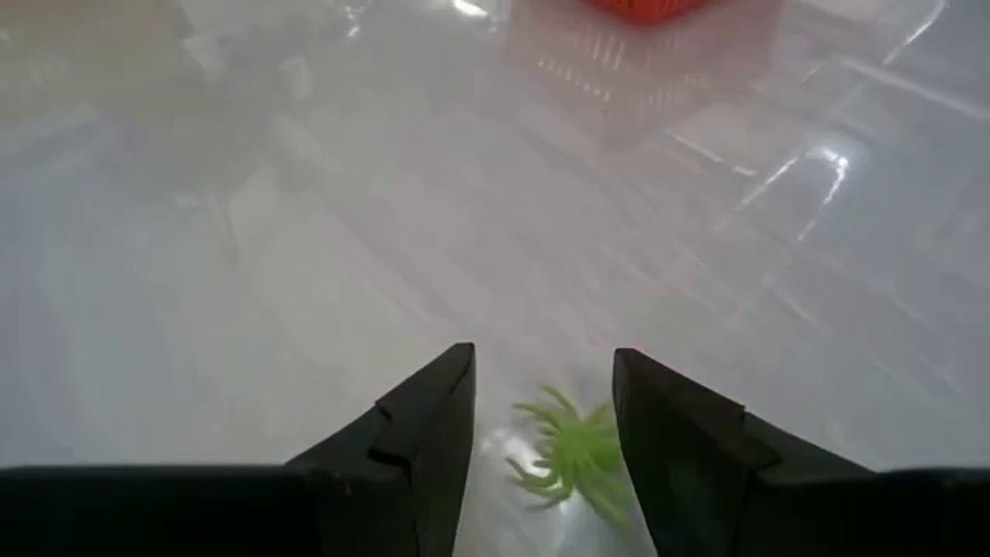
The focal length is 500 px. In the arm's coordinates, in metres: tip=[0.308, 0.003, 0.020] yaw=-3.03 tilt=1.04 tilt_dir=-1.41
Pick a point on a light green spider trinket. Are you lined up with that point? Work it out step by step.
Light green spider trinket: pixel (577, 460)
Where the gripper would land if lowered straight down: (553, 405)
Offset right in the image: about 0.005 m
Offset up in the image: about -0.014 m
Image right, in the arm's axes = (cos(yaw), sin(yaw)) = (cos(-3.03), sin(-3.03)) = (-0.994, -0.111)
Image up, in the arm's axes = (-sin(yaw), cos(yaw)) = (0.111, -0.994)
Move = offset right * image right + offset up * image up = 0.005 * (-0.994, -0.111) + (-0.014) * (0.111, -0.994) = (-0.007, 0.013) m
Target = tip + move = (0.308, 0.003) + (-0.007, 0.013) = (0.301, 0.016) m
Distance to move = sqrt((-0.007)^2 + 0.013^2) = 0.015 m
Lined up (within 0.02 m)? 0.015 < 0.02, so yes
